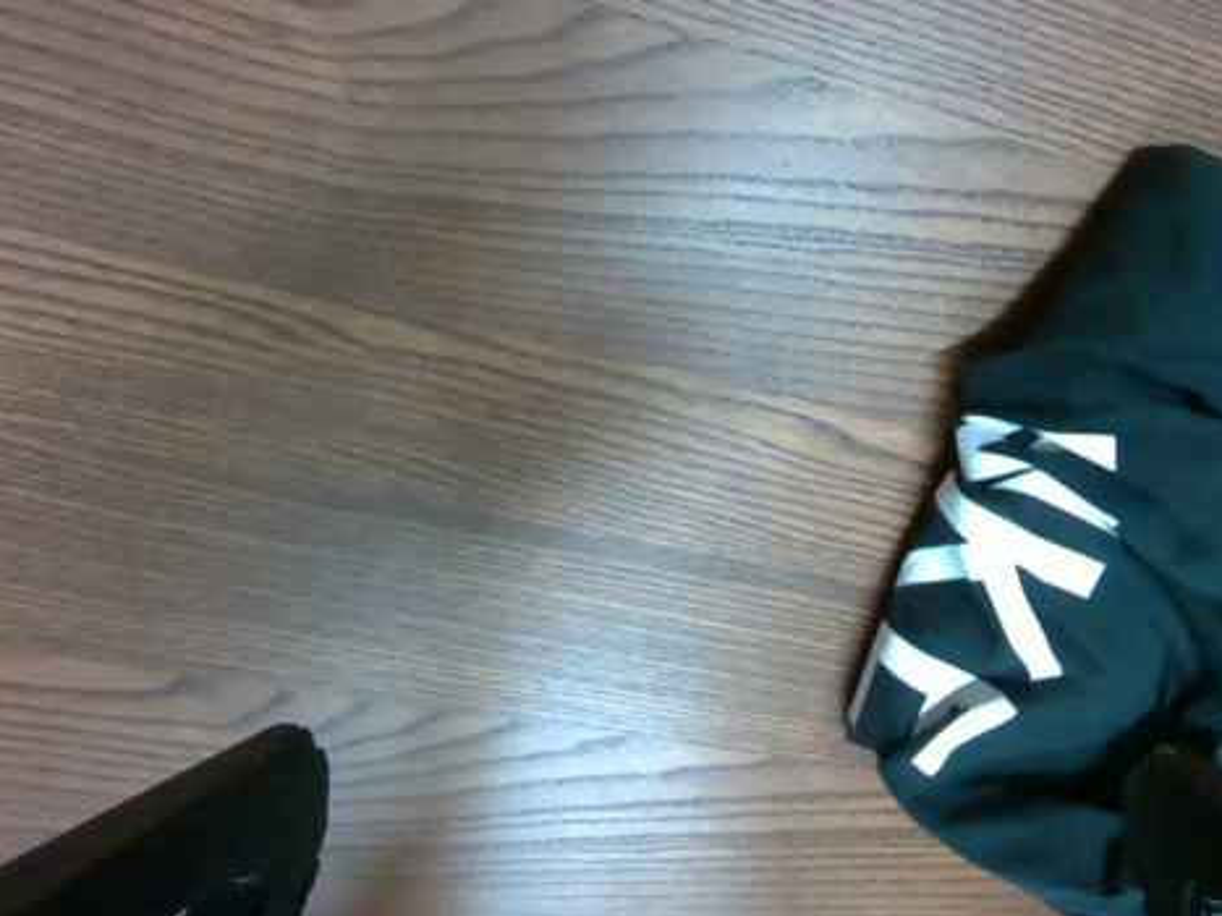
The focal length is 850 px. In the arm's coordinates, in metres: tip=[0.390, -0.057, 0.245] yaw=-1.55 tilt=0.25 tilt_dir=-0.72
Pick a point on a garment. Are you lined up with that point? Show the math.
Garment: at (1139, 553)
Going straight down, the gripper lands at: (624, 387)
Error right in the picture ≈ 0.211 m
Error up in the picture ≈ -0.069 m
Picture right, in the arm's axes = (cos(yaw), sin(yaw)) = (cos(-1.55), sin(-1.55)) = (0.021, -1.000)
Picture up, in the arm's axes = (-sin(yaw), cos(yaw)) = (1.000, 0.021)
Move = error right × picture right + error up × picture up = 0.211 × (0.021, -1.000) + (-0.069) × (1.000, 0.021) = (-0.065, -0.212) m
Goal = tip + move = (0.390, -0.057) + (-0.065, -0.212) = (0.325, -0.269) m
Length of the move = √((-0.065)² + (-0.212)²) = 0.222 m
Lined up (within 0.02 m)? 0.222 ≥ 0.02, so no
